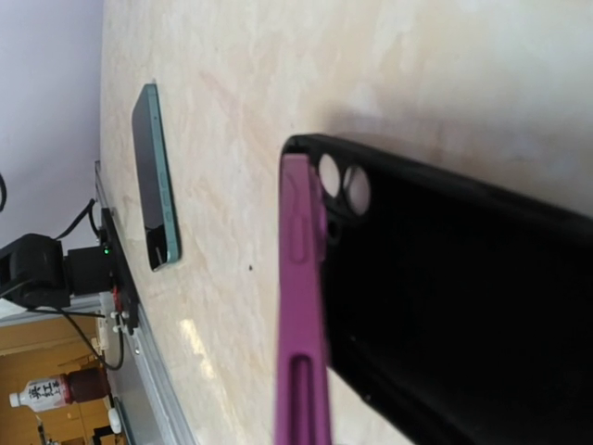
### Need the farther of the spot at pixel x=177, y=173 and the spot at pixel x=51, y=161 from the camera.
The more distant is the spot at pixel x=51, y=161.

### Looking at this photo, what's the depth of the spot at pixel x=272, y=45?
The spot at pixel x=272, y=45 sits about 0.192 meters away.

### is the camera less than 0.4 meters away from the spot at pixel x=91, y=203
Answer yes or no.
No

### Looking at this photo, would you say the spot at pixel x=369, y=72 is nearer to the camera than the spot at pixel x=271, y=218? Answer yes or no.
Yes

